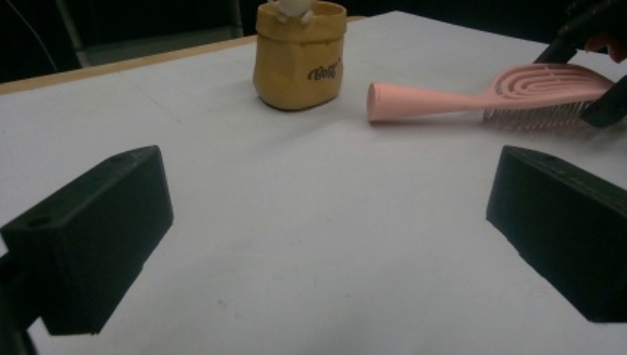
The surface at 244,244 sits 16.9 centimeters from the camera.
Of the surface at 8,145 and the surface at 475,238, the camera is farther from the surface at 8,145.
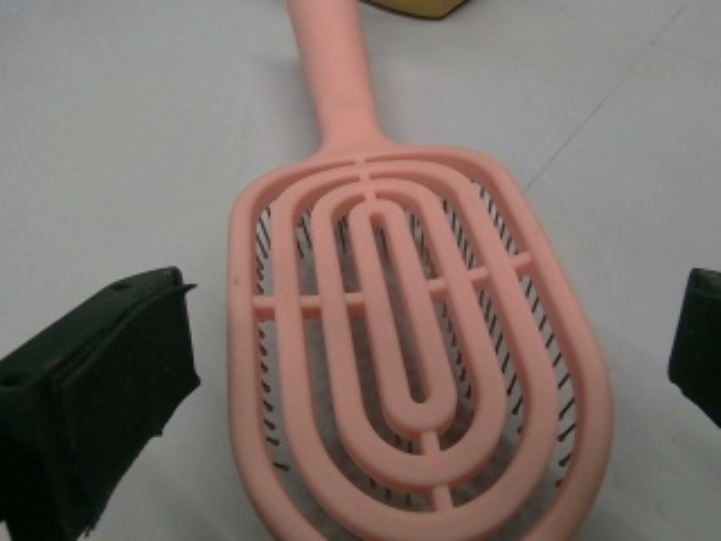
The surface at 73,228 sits 16.9 centimeters from the camera.
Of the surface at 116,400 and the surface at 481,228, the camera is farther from the surface at 481,228.
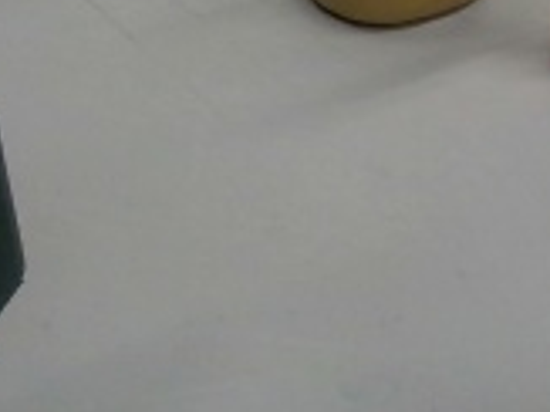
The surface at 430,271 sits 18.9 centimeters from the camera.
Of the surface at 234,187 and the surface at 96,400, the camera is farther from the surface at 234,187.
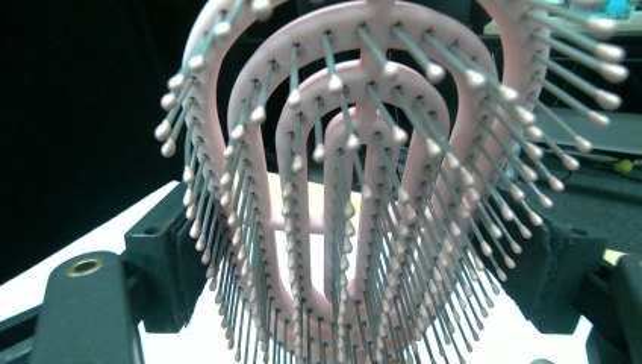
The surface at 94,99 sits 95.9 centimeters from the camera.
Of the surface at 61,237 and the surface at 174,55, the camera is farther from the surface at 174,55.
